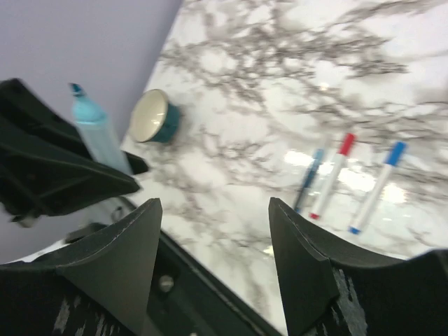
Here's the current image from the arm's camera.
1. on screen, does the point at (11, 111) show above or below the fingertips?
above
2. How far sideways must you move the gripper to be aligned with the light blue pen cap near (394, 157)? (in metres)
0.207m to the right
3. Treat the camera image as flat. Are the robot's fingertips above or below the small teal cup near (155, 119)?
below
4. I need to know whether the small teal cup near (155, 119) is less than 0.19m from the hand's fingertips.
no
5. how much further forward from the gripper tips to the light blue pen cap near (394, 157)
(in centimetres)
about 13.7cm
